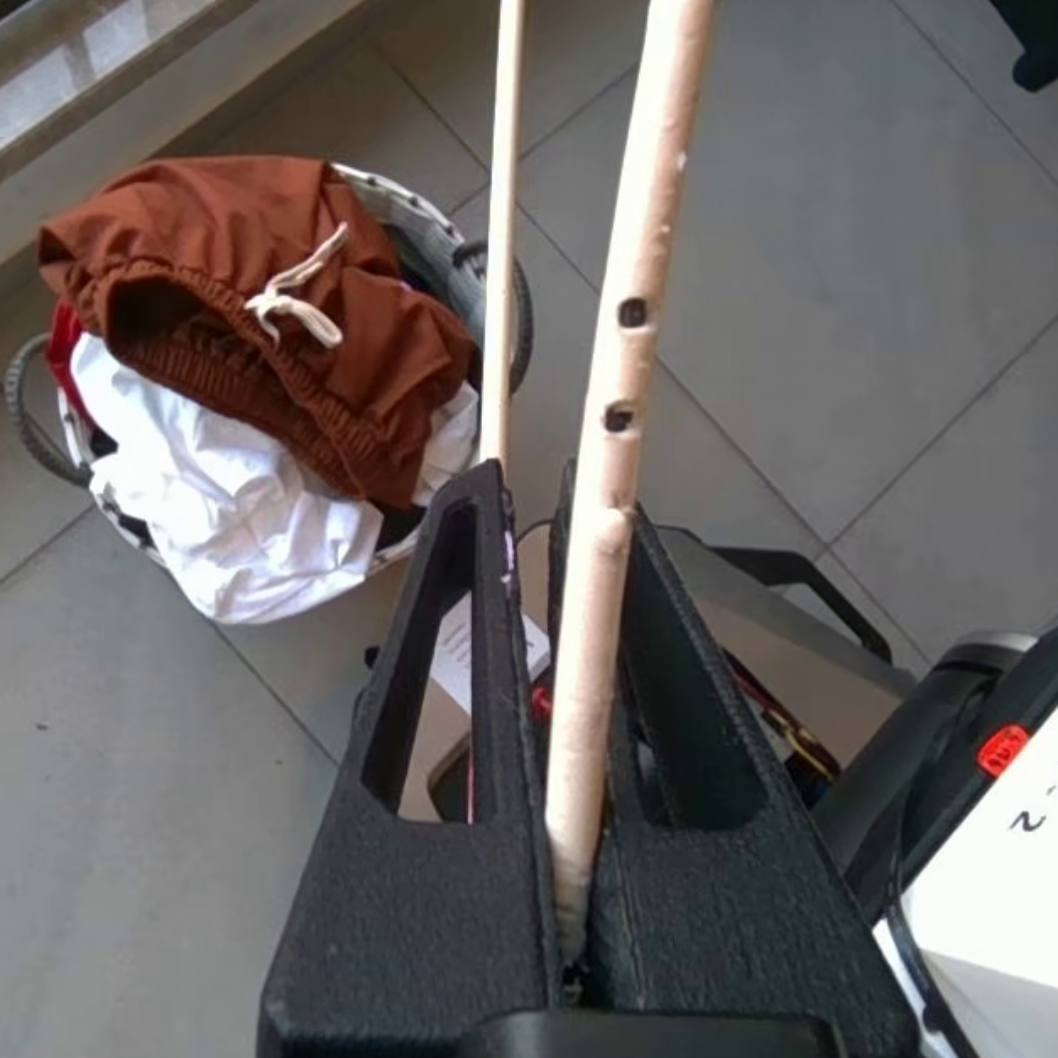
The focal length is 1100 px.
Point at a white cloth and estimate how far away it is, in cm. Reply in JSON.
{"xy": [262, 539], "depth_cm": 87.7}
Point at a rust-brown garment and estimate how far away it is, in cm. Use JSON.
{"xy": [164, 252], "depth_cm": 76.9}
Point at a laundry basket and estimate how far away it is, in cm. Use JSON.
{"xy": [441, 261], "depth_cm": 95.9}
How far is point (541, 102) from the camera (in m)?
1.346
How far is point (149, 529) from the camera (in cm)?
87.9
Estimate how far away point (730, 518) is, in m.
1.325
